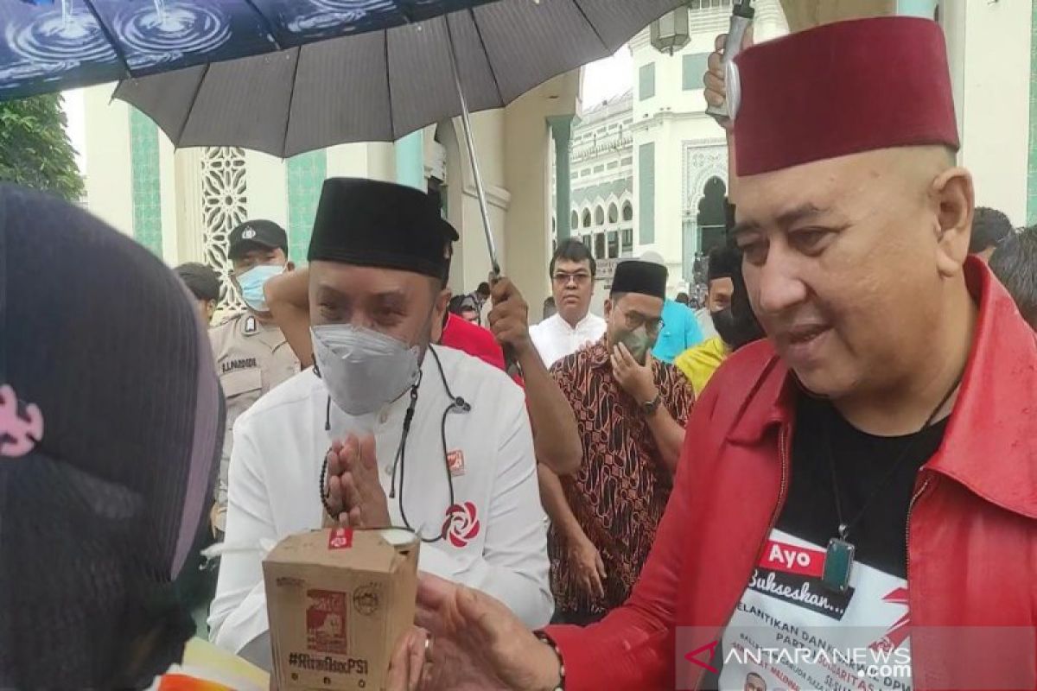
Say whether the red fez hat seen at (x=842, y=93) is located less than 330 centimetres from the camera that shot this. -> Yes.
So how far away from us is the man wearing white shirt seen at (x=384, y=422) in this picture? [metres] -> Roughly 2.05 metres.
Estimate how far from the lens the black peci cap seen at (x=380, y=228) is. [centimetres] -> Roughly 200 centimetres.
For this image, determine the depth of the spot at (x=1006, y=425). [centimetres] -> Roughly 147 centimetres.
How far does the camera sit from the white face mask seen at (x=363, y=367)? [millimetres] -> Roughly 1961 millimetres.
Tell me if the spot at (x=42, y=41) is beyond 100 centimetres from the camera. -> Yes.
